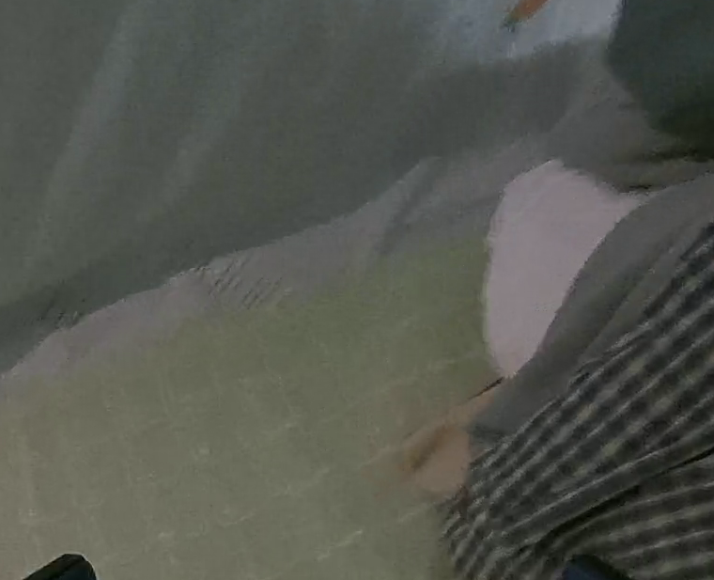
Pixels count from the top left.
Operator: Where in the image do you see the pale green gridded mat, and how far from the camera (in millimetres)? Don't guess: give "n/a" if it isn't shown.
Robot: [189, 481], 389mm
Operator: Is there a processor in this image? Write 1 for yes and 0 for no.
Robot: 0
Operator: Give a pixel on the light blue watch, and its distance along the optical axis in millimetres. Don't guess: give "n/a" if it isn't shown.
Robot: n/a
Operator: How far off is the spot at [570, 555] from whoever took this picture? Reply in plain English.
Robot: About 248mm from the camera.
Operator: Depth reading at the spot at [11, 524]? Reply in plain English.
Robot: Roughly 369mm from the viewpoint.
